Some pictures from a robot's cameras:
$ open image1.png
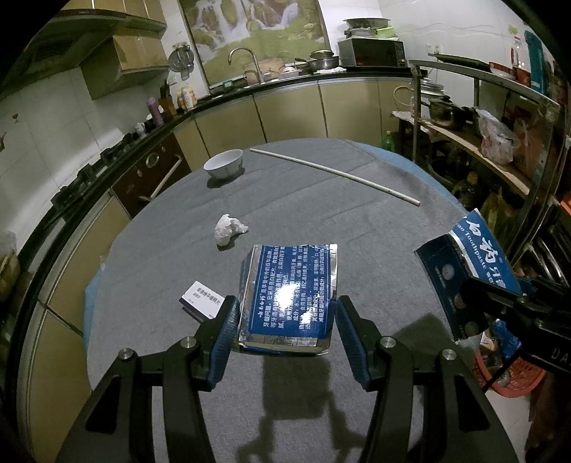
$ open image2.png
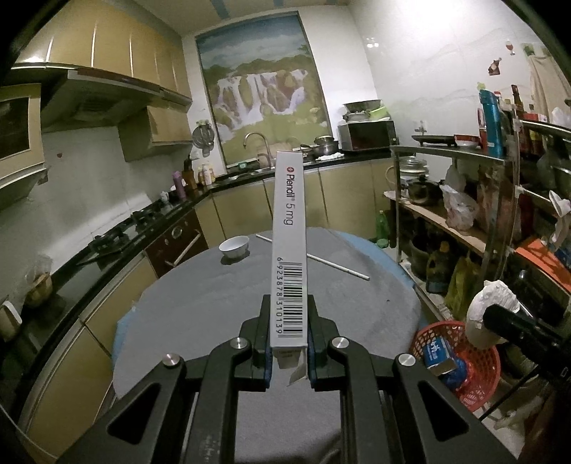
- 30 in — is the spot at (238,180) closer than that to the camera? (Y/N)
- N
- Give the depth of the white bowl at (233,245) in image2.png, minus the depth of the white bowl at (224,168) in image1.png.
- 11.8 in
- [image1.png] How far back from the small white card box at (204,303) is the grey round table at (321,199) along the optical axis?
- 5.0 in
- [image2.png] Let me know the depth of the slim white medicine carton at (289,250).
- 3.7 in
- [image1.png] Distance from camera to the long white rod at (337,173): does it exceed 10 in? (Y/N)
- Y
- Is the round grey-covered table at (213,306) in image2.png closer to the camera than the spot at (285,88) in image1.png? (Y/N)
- Y
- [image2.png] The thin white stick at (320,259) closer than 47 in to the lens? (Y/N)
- Y
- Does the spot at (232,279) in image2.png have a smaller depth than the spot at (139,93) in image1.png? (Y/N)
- Y
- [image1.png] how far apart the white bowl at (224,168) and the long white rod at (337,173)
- 11.3 in
